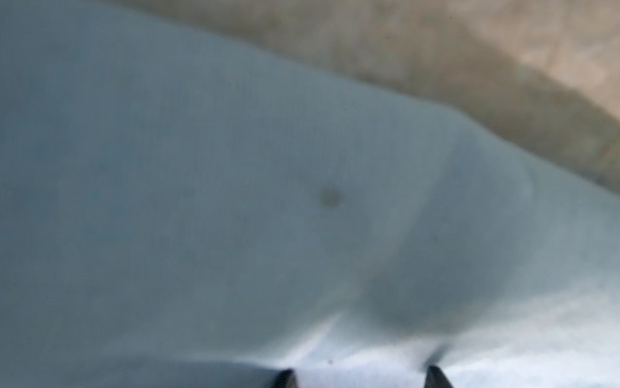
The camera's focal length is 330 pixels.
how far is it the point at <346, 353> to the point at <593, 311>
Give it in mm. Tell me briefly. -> Taking depth into account, the point at <346, 353> and the point at <593, 311> are 69 mm apart.
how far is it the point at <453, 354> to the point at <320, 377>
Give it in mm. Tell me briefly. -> Taking depth into account, the point at <453, 354> and the point at <320, 377> are 36 mm apart.
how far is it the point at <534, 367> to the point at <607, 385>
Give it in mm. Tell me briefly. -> Taking depth into account, the point at <534, 367> and the point at <607, 385> are 47 mm apart.
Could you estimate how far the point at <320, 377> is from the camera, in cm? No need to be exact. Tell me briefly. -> The point at <320, 377> has a depth from the camera of 8 cm.
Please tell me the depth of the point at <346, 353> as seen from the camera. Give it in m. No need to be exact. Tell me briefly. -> From where the picture was taken, the point at <346, 353> is about 0.08 m away.
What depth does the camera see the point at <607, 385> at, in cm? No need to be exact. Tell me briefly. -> Looking through the camera, the point at <607, 385> is about 11 cm away.
